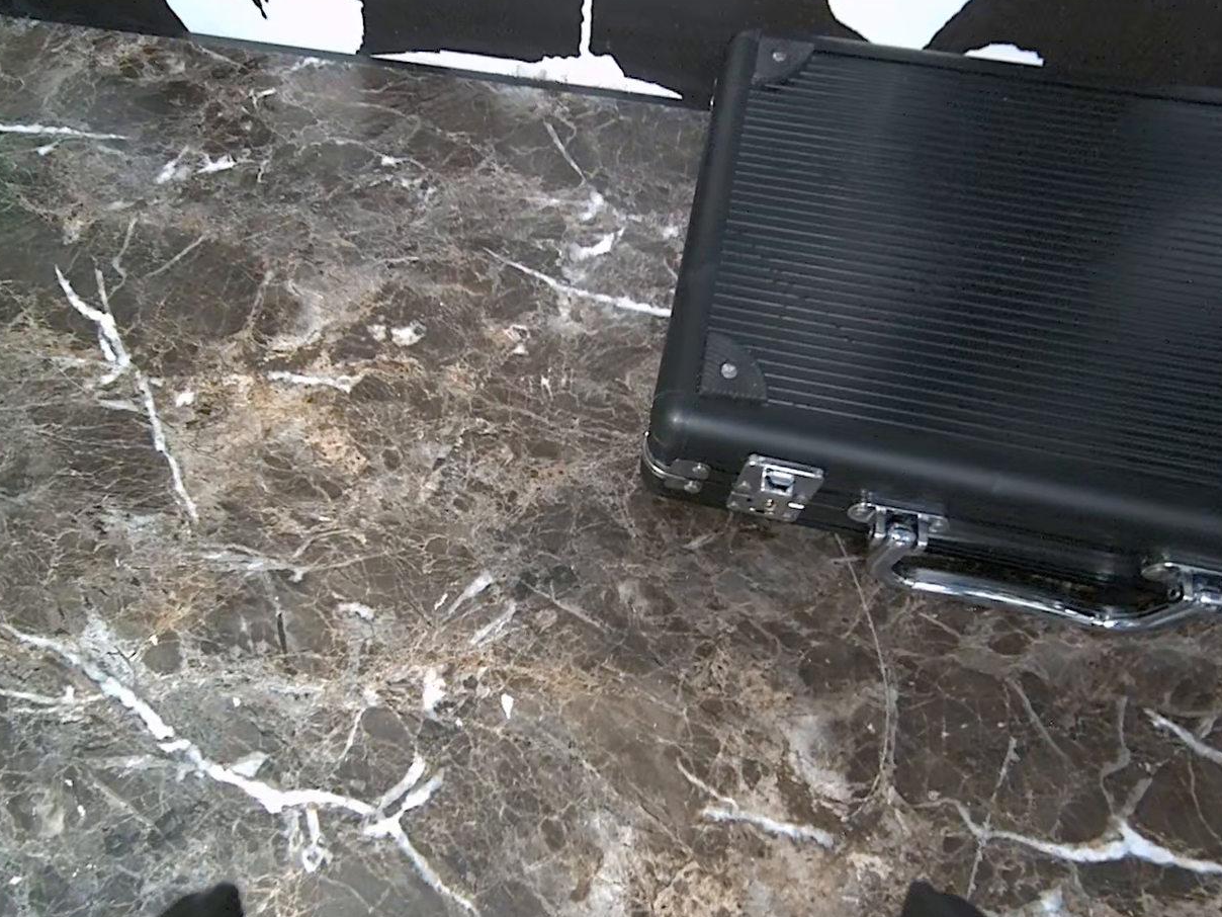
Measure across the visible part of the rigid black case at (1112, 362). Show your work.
Real size ~ 21.5 cm
Edges: (1079, 623), (1148, 92)
Apparent size = sqrt((1148 - 1079)**2 + (623 - 92)**2) = 535 px
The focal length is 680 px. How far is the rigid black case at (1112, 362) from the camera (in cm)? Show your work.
Depth = focal length * real size / apparent size = 680 * 21.5 / 535 = 27.3 cm
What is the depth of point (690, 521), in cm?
29.6
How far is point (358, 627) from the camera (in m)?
0.283
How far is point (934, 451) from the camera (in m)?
0.238
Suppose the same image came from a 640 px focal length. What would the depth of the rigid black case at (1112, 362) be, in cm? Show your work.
Depth = focal length * real size / apparent size = 640 * 21.5 / 535 = 25.7 cm
